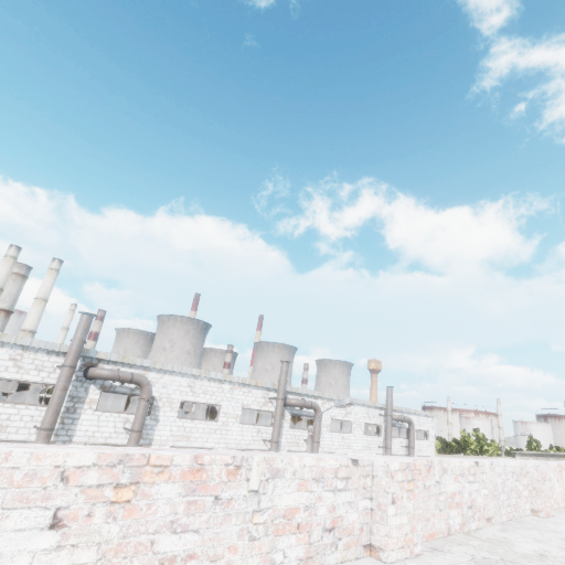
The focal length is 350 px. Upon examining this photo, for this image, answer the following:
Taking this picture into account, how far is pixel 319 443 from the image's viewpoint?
2696 centimetres

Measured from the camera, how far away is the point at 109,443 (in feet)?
64.2

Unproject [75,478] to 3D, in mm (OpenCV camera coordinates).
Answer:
(-1101, 1060, 2033)

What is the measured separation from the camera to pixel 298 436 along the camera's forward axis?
2743 centimetres

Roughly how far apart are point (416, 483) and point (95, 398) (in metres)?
19.8

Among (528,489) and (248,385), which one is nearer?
(528,489)

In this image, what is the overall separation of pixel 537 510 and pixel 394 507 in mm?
4420

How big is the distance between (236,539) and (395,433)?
152 feet

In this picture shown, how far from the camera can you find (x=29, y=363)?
1808 centimetres

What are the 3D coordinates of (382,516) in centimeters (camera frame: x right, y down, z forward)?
(95, 219, 330)

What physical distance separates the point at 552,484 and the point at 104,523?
836cm

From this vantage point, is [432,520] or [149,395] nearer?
[432,520]

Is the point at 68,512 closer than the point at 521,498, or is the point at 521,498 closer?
the point at 68,512

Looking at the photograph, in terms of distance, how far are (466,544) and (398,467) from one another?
1.49 m

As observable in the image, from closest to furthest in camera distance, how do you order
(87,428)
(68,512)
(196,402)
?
(68,512), (87,428), (196,402)

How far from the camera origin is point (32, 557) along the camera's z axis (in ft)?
6.14

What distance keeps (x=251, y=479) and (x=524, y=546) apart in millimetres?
3747

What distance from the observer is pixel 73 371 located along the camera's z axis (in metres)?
18.1

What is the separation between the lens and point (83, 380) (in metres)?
19.3

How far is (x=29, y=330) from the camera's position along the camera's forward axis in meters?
69.0

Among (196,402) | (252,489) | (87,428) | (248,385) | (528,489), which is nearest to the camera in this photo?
(252,489)

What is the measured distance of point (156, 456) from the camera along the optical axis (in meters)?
2.30

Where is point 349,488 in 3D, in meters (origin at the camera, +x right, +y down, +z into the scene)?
(0.63, 1.91, 3.29)
